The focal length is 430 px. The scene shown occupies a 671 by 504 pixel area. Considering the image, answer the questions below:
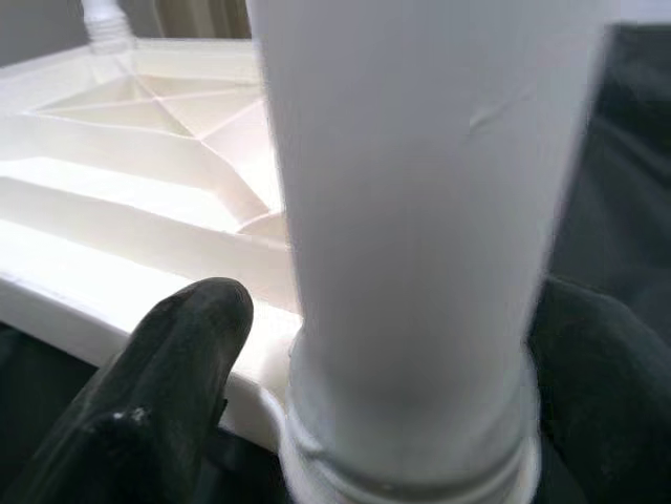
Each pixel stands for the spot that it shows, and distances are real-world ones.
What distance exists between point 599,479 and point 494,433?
1.8cm

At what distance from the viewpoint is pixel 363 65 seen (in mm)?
41

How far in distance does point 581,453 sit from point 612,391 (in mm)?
12

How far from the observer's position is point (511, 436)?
0.065 m

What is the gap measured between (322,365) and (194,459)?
0.077ft

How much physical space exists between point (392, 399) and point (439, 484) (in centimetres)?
1.6

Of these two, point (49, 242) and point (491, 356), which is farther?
point (49, 242)

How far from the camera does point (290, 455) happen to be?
7.2cm

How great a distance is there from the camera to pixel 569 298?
0.071 meters

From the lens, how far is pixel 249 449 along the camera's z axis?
11.2cm

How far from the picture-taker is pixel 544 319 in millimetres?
72

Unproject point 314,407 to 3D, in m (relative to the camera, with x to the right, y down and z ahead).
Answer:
(-0.003, 0.025, 0.067)

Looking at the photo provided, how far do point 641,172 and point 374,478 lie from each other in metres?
0.233

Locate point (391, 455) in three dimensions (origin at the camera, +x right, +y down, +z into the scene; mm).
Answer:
(8, 30, 60)

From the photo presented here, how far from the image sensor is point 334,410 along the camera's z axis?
62 millimetres

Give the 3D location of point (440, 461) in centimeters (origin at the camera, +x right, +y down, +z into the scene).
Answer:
(1.5, 3.1, 6.0)

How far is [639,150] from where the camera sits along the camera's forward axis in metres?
0.238

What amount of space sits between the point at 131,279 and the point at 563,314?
0.149 m

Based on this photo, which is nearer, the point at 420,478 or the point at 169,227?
the point at 420,478

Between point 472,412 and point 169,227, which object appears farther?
point 169,227

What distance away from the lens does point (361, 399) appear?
0.059 m
